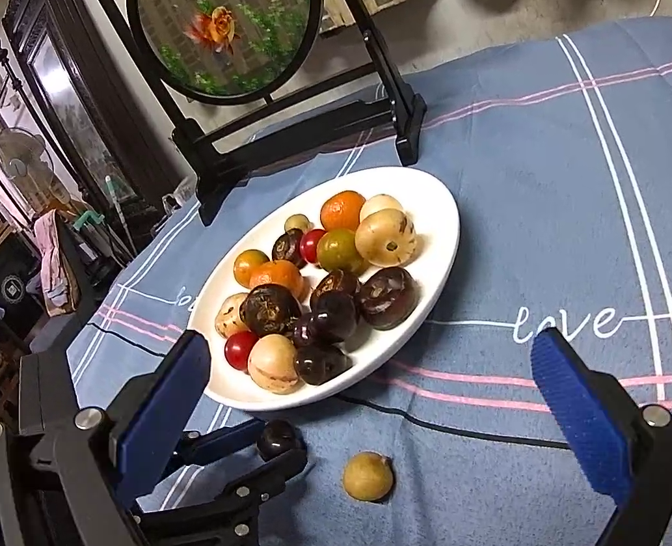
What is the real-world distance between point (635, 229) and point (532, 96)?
0.234m

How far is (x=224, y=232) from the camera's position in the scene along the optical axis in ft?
1.723

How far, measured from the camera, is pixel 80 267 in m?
1.857

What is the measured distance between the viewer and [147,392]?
0.275 ft

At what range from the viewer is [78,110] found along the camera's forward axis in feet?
4.568

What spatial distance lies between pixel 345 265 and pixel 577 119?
0.253 m

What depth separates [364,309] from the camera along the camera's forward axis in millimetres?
267

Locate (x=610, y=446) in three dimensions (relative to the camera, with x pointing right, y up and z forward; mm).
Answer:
(54, -38, 62)

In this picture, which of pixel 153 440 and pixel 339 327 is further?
pixel 339 327

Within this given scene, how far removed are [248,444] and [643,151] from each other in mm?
361

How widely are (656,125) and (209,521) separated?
417mm

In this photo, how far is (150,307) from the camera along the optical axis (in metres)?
0.485

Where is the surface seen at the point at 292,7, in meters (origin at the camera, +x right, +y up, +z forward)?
(-0.060, 0.314, 0.402)

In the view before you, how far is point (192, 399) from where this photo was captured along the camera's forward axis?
0.341 feet

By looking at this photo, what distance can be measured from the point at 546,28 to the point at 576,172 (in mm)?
834

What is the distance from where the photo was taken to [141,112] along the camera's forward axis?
1.516m

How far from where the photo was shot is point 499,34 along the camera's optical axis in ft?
2.812

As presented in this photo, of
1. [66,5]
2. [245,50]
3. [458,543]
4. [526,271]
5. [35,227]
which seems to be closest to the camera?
[458,543]

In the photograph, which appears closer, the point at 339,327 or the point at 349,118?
the point at 339,327

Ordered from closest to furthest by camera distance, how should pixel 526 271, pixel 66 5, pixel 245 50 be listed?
pixel 526 271
pixel 245 50
pixel 66 5

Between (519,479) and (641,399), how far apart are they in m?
0.071

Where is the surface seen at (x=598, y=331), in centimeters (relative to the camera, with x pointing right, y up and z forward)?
(14.2, -3.7, 18.4)

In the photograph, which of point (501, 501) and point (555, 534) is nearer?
point (555, 534)
